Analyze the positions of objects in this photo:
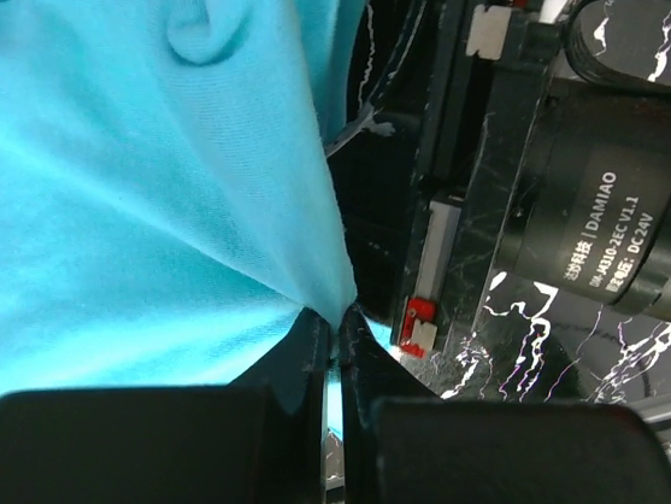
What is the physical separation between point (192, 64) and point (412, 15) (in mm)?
66

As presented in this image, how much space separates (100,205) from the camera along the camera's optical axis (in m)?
0.160

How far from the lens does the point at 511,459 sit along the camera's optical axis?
32 mm

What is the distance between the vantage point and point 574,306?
30.5 cm

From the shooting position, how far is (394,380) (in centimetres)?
8.4

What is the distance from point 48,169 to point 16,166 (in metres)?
0.010

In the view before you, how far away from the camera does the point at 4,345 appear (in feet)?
0.574

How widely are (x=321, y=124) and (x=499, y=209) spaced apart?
8.7 cm

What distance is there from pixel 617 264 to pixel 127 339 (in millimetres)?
166

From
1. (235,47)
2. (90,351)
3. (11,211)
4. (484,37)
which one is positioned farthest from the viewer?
(90,351)

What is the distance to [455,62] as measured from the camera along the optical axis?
107mm

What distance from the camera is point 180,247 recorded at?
171 millimetres

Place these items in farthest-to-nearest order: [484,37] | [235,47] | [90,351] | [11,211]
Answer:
1. [90,351]
2. [11,211]
3. [235,47]
4. [484,37]

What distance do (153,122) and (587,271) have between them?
13.3cm

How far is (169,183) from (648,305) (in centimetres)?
14.3

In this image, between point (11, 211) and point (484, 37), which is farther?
point (11, 211)

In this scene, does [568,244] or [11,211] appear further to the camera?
[11,211]

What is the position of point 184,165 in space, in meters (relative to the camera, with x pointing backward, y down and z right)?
(-0.155, -0.028, -0.050)

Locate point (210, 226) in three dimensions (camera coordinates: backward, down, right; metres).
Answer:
(-0.161, -0.009, -0.043)

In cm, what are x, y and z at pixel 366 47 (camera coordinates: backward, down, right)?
(-16.8, -7.4, 1.1)

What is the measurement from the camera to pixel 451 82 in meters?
0.110

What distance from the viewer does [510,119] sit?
9.8cm

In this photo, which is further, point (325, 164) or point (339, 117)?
point (339, 117)
